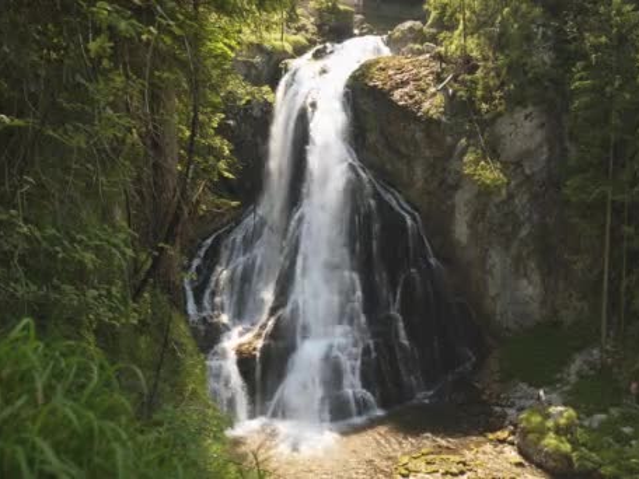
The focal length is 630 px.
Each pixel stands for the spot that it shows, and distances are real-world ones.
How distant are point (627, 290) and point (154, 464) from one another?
1542cm

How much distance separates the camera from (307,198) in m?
18.8

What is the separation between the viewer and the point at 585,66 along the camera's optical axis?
595 inches

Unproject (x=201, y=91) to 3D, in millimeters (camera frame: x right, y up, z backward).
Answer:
(-948, 1188, -5150)

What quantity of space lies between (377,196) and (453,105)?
11.1ft

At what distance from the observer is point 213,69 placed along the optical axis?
5.24 metres

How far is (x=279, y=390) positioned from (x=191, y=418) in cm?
1137

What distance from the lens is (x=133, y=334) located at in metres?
5.43

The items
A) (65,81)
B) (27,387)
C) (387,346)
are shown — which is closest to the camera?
(27,387)

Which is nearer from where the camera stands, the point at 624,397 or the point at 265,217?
the point at 624,397

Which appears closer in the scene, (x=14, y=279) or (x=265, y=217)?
(x=14, y=279)

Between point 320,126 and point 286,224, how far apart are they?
3382 millimetres

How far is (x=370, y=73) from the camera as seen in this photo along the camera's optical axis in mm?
19707

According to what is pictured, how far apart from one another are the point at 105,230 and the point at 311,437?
1024cm

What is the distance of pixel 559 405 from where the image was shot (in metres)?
13.9

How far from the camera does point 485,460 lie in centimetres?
1226

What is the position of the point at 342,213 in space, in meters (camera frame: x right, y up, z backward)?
(0.68, 0.75, -18.33)

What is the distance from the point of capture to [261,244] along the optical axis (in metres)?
18.4

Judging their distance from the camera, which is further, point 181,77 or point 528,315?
point 528,315

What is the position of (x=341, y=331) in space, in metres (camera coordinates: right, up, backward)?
(0.57, -2.39, -16.51)

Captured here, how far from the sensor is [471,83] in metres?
17.7

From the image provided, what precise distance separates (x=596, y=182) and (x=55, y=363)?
1490 centimetres

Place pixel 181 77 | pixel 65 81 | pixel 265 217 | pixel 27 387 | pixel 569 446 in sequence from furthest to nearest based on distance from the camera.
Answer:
pixel 265 217
pixel 569 446
pixel 181 77
pixel 65 81
pixel 27 387
